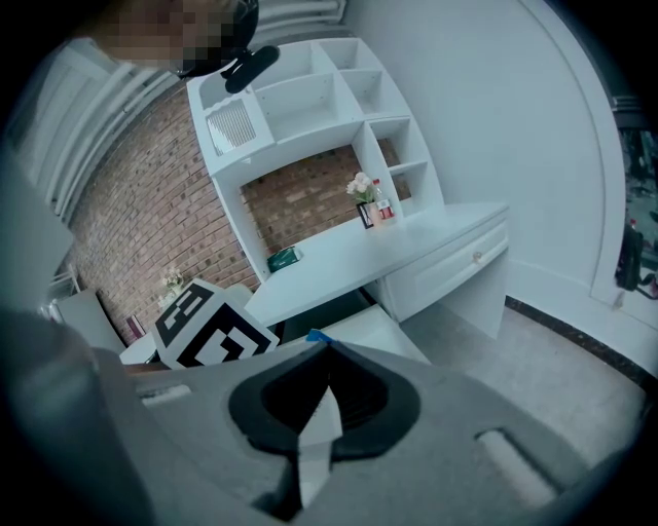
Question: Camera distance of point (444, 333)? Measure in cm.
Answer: 84.2 cm

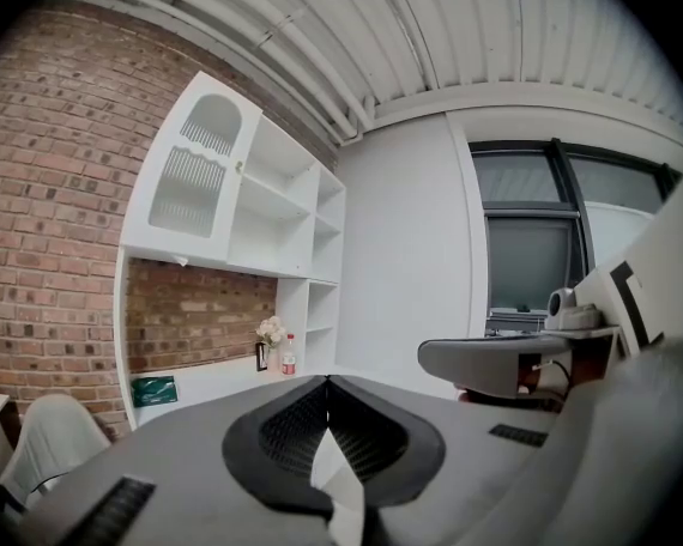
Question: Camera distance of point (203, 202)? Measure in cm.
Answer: 44.3 cm

